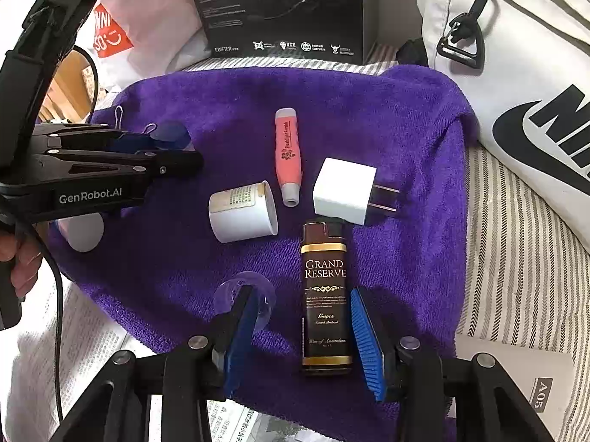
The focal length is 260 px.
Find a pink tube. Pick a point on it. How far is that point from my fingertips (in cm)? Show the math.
Where the fingertips would meet: pixel (306, 298), depth ≈ 12.9 cm
Pink tube: pixel (288, 153), depth ≈ 16.3 cm
Forward = object depth - fingertip depth = 16.3 - 12.9 = 3.4 cm
Right of the fingertips ≈ -1.1 cm
Down from the fingertips ≈ -8.3 cm
Distance = √(forward² + right² + down²) = √(3.4² + (-1.1)² + (-8.3)²) = 9.0 cm
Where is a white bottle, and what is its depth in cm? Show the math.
Location: (241, 213)
Opposite edges: (236, 187), (248, 239)
Size in the image = √((248 - 236)² + (239 - 187)²) = 53 px
Real size ≈ 2.7 cm
Distance = focal length · real size / size in the image = 260 · 2.7 / 53 = 13.2 cm
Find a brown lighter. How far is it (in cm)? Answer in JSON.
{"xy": [324, 298], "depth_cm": 11.9}
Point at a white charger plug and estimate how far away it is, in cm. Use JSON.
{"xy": [344, 191], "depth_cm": 12.9}
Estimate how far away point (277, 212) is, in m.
0.156
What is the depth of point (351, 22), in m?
0.204
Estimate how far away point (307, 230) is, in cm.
13.8
